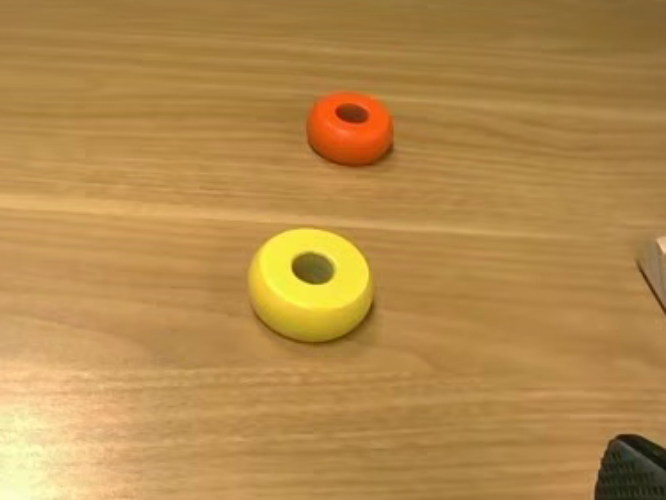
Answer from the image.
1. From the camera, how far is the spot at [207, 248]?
About 29.1 centimetres.
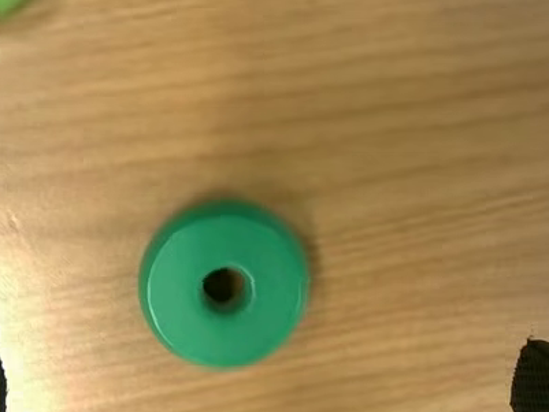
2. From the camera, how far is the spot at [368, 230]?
About 20.2 centimetres.
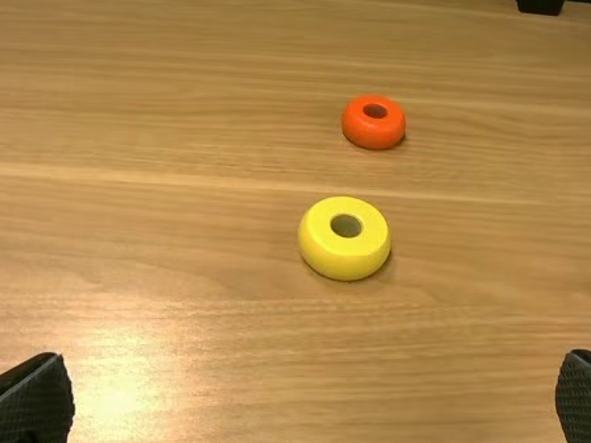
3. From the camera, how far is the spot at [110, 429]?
About 20.3 centimetres.
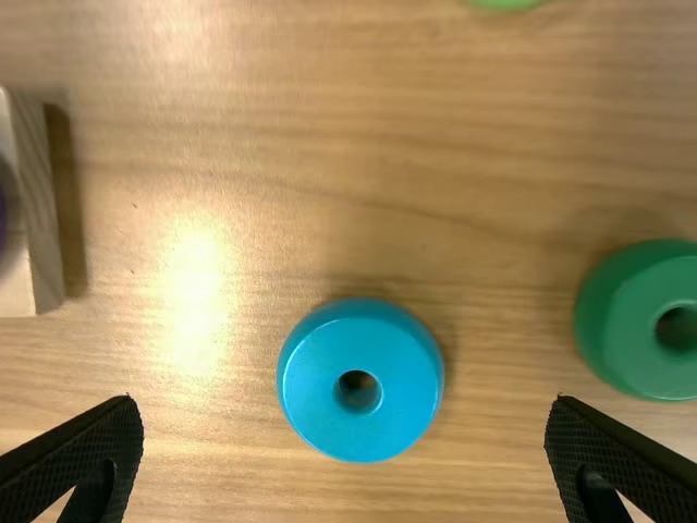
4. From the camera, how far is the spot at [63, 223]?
About 17.2 centimetres.
